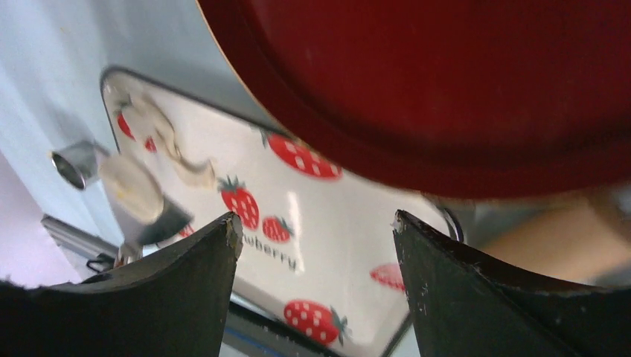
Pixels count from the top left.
Could you estimate how far the red plate seen at (458, 97) is from the fingertips of the gripper? In mm, please. Roughly 106 millimeters
Sideways distance, fingertips to the white strawberry-print tray seen at (318, 274)? In mm, please. Right by 1 millimeter
Is the white strawberry-print tray seen at (318, 274) beyond where the jaws end up after a 20 millimeters advance along their pointing direction? (Y/N) Y
